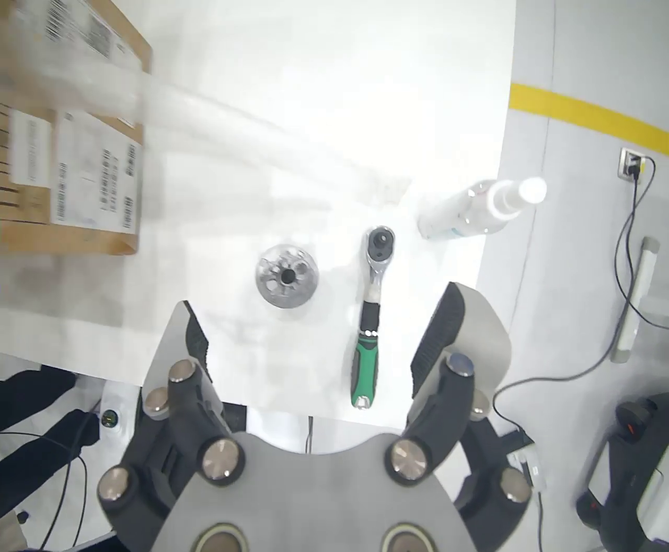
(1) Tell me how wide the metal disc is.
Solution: Roughly 58 millimeters
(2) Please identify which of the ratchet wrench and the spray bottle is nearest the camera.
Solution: The spray bottle
